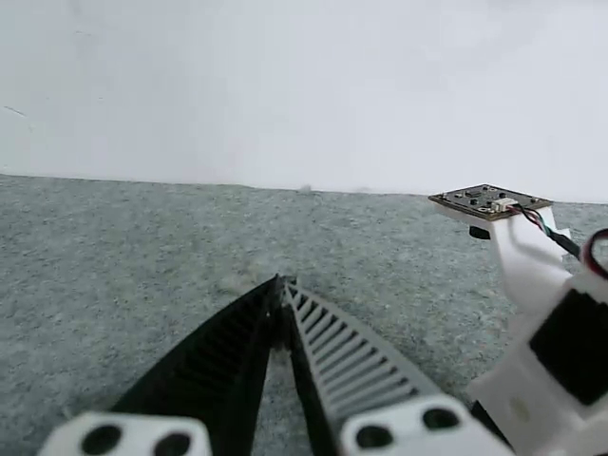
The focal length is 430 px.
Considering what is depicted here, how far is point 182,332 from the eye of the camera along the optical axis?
0.29 meters

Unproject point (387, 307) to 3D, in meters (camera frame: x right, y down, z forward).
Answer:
(0.061, 0.059, 0.316)

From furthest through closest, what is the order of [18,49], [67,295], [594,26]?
[18,49]
[594,26]
[67,295]

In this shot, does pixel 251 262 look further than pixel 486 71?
No

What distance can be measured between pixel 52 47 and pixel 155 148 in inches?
5.19

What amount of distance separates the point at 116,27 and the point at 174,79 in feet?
0.22

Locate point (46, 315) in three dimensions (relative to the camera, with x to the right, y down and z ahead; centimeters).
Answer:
(-18.2, 6.2, 30.3)

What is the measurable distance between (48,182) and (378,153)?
0.37 meters

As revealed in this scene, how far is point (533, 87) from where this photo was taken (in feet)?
1.33

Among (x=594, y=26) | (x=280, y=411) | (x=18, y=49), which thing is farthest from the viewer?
(x=18, y=49)

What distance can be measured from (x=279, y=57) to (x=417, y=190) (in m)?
0.20

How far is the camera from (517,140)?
0.43m

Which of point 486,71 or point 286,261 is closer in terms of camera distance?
point 286,261

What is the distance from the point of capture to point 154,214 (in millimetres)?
425

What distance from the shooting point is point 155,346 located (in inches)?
11.06

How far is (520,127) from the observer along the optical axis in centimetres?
42.7

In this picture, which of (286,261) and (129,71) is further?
(129,71)

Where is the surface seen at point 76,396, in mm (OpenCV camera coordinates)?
(-131, 97, 248)

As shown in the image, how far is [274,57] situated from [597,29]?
28.9cm

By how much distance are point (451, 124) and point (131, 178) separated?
352mm

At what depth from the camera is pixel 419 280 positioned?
343mm

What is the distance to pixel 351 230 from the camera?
40.5 cm

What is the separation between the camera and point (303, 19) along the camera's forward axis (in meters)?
0.39
